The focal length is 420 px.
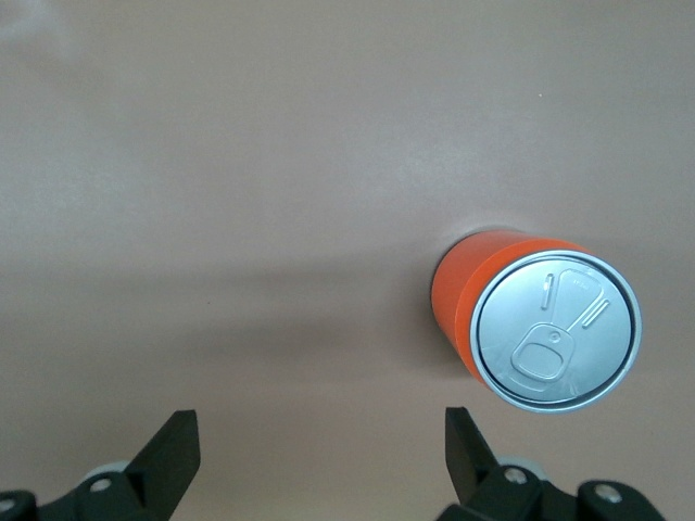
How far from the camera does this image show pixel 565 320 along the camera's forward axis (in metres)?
0.406

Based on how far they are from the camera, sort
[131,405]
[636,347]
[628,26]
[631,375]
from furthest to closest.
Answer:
[131,405] → [631,375] → [628,26] → [636,347]

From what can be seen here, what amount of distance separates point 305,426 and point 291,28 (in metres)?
0.581

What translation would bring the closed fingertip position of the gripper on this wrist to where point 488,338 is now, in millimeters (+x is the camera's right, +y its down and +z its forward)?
(147, 15, 250)

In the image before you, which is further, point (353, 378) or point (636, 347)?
point (353, 378)

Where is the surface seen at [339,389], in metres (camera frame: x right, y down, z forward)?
(-0.016, 0.193, 0.639)

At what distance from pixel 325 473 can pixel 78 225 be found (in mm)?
538

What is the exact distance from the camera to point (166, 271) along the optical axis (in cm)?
63.0

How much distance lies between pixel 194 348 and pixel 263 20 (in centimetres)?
48.7

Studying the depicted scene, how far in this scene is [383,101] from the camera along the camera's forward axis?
1.904 feet

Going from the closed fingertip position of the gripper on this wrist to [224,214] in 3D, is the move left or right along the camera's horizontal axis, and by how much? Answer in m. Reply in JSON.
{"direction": "left", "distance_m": 0.173}

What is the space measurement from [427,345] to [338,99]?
1.234ft

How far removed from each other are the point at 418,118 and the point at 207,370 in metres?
0.487

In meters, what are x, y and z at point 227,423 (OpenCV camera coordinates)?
(-0.192, 0.254, 0.656)

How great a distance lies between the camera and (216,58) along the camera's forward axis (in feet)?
1.920

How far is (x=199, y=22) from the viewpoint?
0.580m

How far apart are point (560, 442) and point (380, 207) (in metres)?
0.447

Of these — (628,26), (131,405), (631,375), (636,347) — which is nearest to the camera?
(636,347)

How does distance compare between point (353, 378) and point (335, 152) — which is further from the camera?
point (353, 378)

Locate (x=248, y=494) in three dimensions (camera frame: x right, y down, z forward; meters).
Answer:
(-0.164, 0.374, 0.671)

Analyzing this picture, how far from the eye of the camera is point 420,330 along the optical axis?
62.0cm

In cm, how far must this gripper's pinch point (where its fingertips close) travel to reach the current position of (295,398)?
50.9

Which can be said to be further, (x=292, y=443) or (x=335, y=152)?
(x=292, y=443)

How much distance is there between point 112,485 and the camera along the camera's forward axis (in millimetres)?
104

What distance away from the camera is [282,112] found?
0.590 m

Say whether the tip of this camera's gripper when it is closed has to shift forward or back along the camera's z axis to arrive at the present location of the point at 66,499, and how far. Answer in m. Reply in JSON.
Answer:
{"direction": "back", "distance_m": 0.065}

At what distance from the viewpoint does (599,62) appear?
558mm
